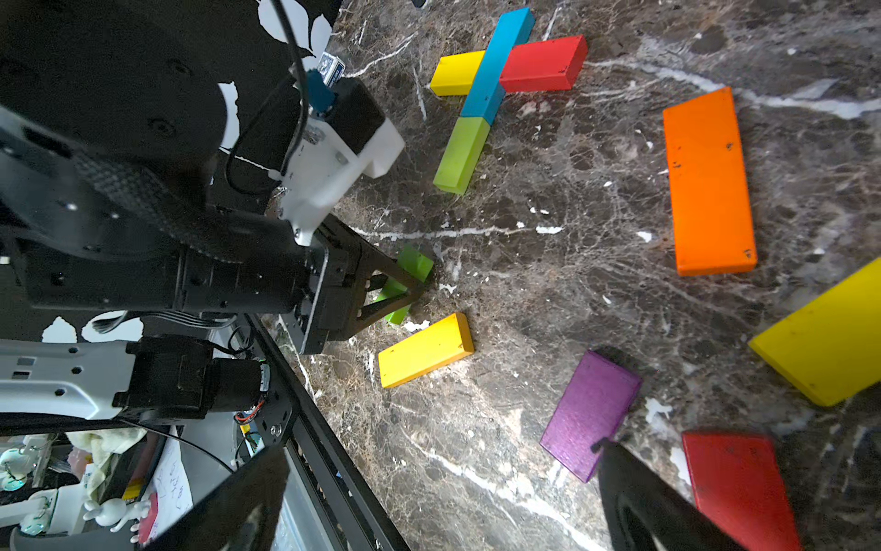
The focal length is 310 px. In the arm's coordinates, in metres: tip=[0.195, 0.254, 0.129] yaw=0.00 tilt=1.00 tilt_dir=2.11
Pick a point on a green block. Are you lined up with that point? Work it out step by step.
Green block: pixel (466, 142)
Spot straight below the gripper: (556, 434)
Gap right in the picture ~ -0.048 m
Gap up in the picture ~ 0.214 m
Picture right, in the arm's axes = (cos(yaw), sin(yaw)) = (cos(0.00), sin(0.00)) = (1.000, 0.000)
Picture up, in the arm's axes = (-sin(yaw), cos(yaw)) = (0.000, 1.000)
Move = gap right * picture right + gap up * picture up = -0.048 * (1.000, 0.000) + 0.214 * (0.000, 1.000) = (-0.048, 0.214) m
New position = tip + move = (0.195, 0.254) + (-0.048, 0.214) = (0.147, 0.468) m
Distance to move = sqrt((-0.048)**2 + 0.214**2) = 0.219 m
Lined up (within 0.02 m)? 0.219 >= 0.02, so no
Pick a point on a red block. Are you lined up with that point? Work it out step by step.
Red block: pixel (738, 486)
Spot straight below the gripper: (556, 434)
Gap right in the picture ~ 0.072 m
Gap up in the picture ~ -0.015 m
Picture right, in the arm's axes = (cos(yaw), sin(yaw)) = (cos(0.00), sin(0.00)) = (1.000, 0.000)
Picture up, in the arm's axes = (-sin(yaw), cos(yaw)) = (0.000, 1.000)
Move = gap right * picture right + gap up * picture up = 0.072 * (1.000, 0.000) + (-0.015) * (0.000, 1.000) = (0.072, -0.015) m
New position = tip + move = (0.195, 0.254) + (0.072, -0.015) = (0.267, 0.239) m
Distance to move = sqrt(0.072**2 + (-0.015)**2) = 0.074 m
Lined up (within 0.02 m)? 0.074 >= 0.02, so no
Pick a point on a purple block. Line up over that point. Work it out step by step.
Purple block: pixel (604, 387)
Spot straight below the gripper: (556, 434)
Gap right in the picture ~ 0.028 m
Gap up in the picture ~ 0.023 m
Picture right, in the arm's axes = (cos(yaw), sin(yaw)) = (cos(0.00), sin(0.00)) = (1.000, 0.000)
Picture up, in the arm's axes = (-sin(yaw), cos(yaw)) = (0.000, 1.000)
Move = gap right * picture right + gap up * picture up = 0.028 * (1.000, 0.000) + 0.023 * (0.000, 1.000) = (0.028, 0.023) m
New position = tip + move = (0.195, 0.254) + (0.028, 0.023) = (0.223, 0.277) m
Distance to move = sqrt(0.028**2 + 0.023**2) = 0.036 m
Lined up already (within 0.02 m)? 0.036 >= 0.02, so no
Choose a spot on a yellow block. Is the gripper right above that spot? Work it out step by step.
Yellow block: pixel (442, 343)
Spot straight below the gripper: (556, 434)
Gap right in the picture ~ -0.080 m
Gap up in the picture ~ 0.055 m
Picture right, in the arm's axes = (cos(yaw), sin(yaw)) = (cos(0.00), sin(0.00)) = (1.000, 0.000)
Picture up, in the arm's axes = (-sin(yaw), cos(yaw)) = (0.000, 1.000)
Move = gap right * picture right + gap up * picture up = -0.080 * (1.000, 0.000) + 0.055 * (0.000, 1.000) = (-0.080, 0.055) m
New position = tip + move = (0.195, 0.254) + (-0.080, 0.055) = (0.115, 0.309) m
Distance to move = sqrt((-0.080)**2 + 0.055**2) = 0.097 m
Lined up (within 0.02 m)? 0.097 >= 0.02, so no
